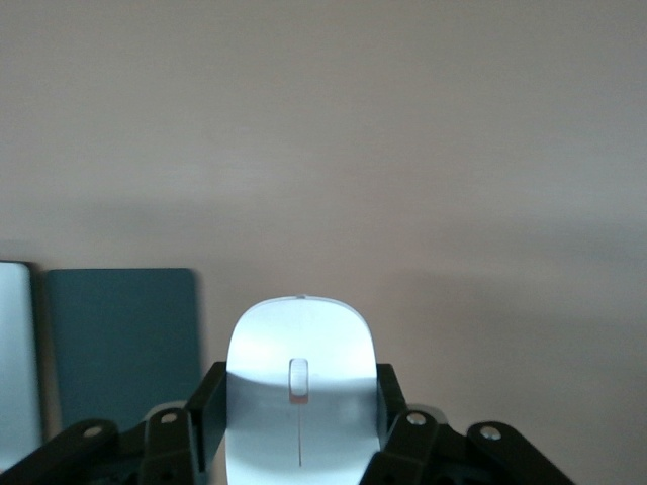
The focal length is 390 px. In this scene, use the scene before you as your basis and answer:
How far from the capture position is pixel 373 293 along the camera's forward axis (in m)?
0.32

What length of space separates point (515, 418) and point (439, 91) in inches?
10.37

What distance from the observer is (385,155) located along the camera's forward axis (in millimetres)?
306

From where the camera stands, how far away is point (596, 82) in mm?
276

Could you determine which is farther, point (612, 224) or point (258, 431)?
point (612, 224)

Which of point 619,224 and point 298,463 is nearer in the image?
point 298,463

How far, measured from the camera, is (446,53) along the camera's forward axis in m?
0.29

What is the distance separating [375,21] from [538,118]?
142 millimetres

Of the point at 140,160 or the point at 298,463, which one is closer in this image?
the point at 298,463

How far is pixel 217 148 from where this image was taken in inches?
12.89

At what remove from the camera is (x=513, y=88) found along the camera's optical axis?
0.938 feet

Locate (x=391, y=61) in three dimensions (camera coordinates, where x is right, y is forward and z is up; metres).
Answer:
(0.050, 0.298, 0.142)

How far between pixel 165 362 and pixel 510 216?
1.043 feet

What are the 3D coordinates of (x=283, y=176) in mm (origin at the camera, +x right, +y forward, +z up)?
(-35, 321, 58)

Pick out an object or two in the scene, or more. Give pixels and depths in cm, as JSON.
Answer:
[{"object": "white mouse", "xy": [301, 384], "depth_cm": 13.7}]

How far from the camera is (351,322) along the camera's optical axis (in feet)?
0.45

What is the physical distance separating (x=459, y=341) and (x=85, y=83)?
387 millimetres

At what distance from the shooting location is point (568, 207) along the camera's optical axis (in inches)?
11.33
